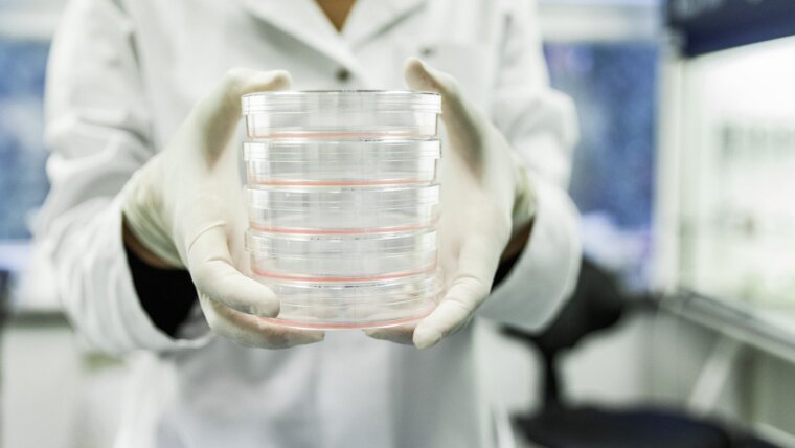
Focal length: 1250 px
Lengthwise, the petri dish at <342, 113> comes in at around 9.6 centimetres.
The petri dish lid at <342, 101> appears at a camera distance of 60.3 centimetres.
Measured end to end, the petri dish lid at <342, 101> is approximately 9.6 centimetres.
